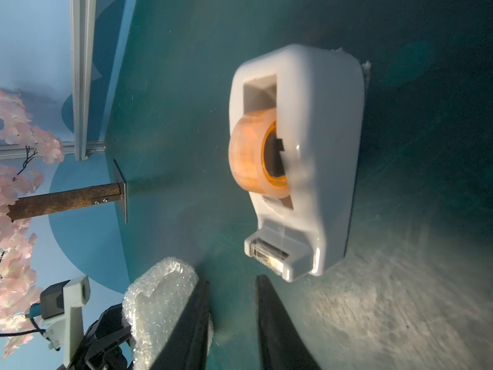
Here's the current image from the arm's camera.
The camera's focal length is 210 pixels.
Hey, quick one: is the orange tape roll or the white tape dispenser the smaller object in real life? orange tape roll
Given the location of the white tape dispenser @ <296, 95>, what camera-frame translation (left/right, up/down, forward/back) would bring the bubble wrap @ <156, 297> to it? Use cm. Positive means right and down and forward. 11.4, -16.6, -16.7
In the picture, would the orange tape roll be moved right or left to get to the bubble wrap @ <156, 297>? left
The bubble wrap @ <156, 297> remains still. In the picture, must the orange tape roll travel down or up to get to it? down
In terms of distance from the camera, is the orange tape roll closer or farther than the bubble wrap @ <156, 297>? closer
